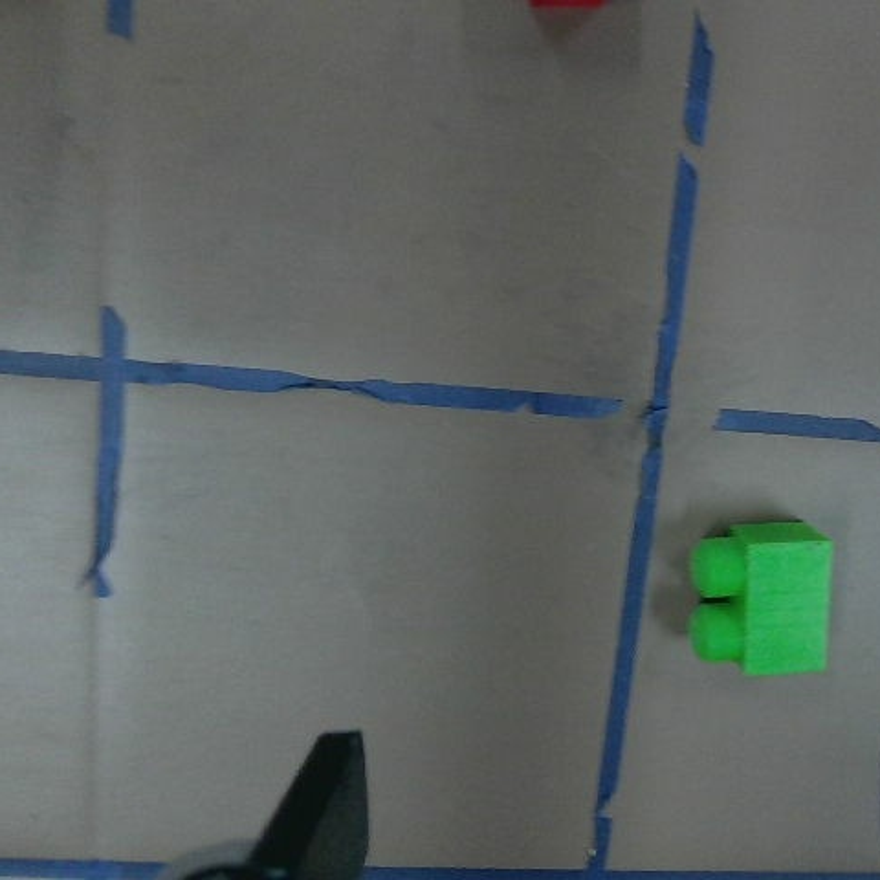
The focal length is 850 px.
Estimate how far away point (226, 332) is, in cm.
36.4
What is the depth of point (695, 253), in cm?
37.9
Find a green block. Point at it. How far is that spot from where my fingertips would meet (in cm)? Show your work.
Where the fingertips would meet: pixel (622, 753), depth ≈ 16.0 cm
Green block: pixel (763, 578), depth ≈ 37.6 cm
Forward = object depth − fingertip depth = 37.6 − 16.0 = 21.6 cm
Right of the fingertips ≈ 7.7 cm
Down from the fingertips ≈ 0.4 cm
Distance = √(forward² + right² + down²) = √(21.6² + 7.7² + 0.4²) = 22.9 cm
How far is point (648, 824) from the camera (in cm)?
42.9
